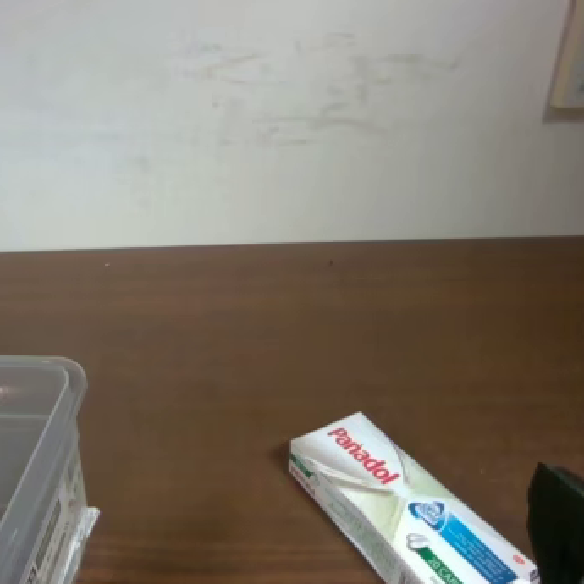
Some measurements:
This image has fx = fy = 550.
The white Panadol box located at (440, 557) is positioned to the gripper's right.
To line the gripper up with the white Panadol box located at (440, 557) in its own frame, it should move 3.8 in to the right and 5.1 in down.
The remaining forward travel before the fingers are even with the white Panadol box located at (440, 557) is 3.9 in.
